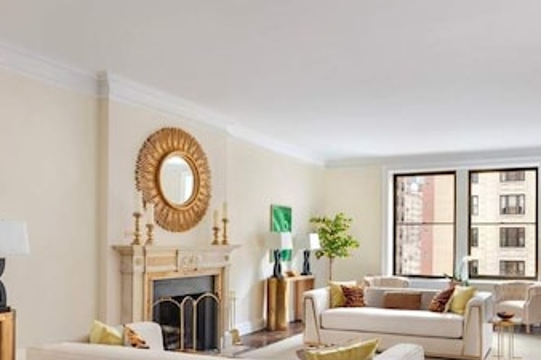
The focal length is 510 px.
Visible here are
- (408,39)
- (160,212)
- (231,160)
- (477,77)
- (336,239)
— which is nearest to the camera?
(408,39)

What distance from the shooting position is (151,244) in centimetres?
526

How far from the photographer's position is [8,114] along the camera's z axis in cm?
441

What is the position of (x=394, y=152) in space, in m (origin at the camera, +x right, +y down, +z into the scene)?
(1.98, -0.42, 8.05)

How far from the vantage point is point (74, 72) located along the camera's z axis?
483 cm

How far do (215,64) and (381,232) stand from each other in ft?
16.0

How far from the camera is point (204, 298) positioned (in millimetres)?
5796

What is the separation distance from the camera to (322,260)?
8675 millimetres

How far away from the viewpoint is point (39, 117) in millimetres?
4609

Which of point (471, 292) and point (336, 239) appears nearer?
point (471, 292)

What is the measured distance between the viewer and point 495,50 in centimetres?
380

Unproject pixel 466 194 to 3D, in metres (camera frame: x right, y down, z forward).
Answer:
(3.14, 0.22, 7.89)

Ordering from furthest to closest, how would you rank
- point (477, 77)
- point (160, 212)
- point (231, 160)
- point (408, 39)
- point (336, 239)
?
1. point (336, 239)
2. point (231, 160)
3. point (160, 212)
4. point (477, 77)
5. point (408, 39)

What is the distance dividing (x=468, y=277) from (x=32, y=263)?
5.95m

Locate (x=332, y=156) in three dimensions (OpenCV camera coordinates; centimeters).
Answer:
(107, -39, 869)

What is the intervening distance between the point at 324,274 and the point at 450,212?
237cm

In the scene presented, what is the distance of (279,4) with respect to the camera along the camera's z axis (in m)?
3.34

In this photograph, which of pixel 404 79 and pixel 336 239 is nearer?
pixel 404 79

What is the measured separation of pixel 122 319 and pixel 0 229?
5.15 feet

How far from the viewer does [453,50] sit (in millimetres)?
3848

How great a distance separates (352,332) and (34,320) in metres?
3.09

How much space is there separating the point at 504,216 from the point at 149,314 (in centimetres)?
553

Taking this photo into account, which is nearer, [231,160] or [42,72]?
[42,72]
